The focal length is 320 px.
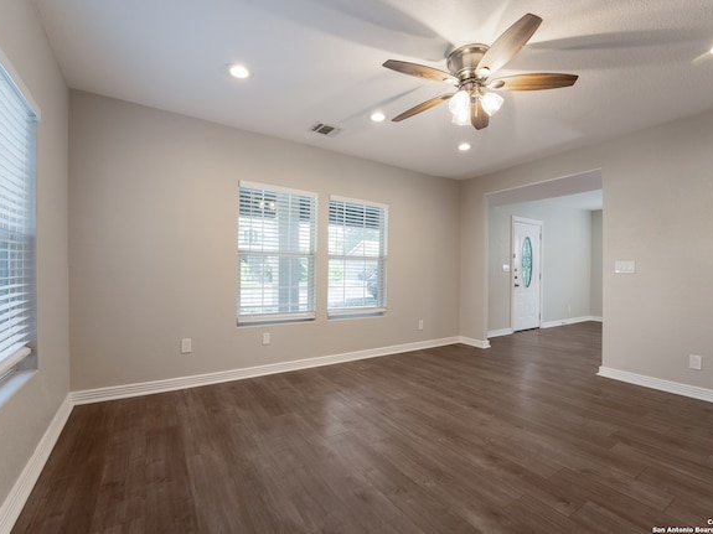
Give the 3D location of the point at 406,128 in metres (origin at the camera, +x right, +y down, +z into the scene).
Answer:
(0.52, -1.44, 3.35)

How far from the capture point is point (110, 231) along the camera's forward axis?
2902 mm

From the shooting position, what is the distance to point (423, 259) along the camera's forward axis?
4943 mm

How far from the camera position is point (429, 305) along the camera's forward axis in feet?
16.5

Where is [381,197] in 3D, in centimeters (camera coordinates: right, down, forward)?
(35, -97, 451)

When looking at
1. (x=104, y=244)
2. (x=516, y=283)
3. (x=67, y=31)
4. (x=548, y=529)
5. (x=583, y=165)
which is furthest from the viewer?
(x=516, y=283)

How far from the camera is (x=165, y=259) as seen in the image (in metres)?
3.12

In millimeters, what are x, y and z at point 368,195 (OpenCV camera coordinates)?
(174, -974, 4387)

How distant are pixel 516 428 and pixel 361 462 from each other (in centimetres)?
124

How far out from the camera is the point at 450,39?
2022mm

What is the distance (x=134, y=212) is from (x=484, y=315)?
465 cm

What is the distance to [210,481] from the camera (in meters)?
1.82

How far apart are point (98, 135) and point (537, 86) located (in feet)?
11.4

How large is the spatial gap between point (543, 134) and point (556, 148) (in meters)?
0.53

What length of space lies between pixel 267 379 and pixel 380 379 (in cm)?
120

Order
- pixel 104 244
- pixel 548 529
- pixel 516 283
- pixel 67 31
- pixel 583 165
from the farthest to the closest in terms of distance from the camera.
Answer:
pixel 516 283 → pixel 583 165 → pixel 104 244 → pixel 67 31 → pixel 548 529

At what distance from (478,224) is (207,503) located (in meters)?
4.76

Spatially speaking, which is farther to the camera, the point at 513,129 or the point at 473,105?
the point at 513,129

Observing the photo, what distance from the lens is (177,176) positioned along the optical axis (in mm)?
3182

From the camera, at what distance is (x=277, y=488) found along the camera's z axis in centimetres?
176

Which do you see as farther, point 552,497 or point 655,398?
point 655,398

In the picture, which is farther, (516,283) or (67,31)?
(516,283)

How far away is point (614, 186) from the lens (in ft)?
11.6
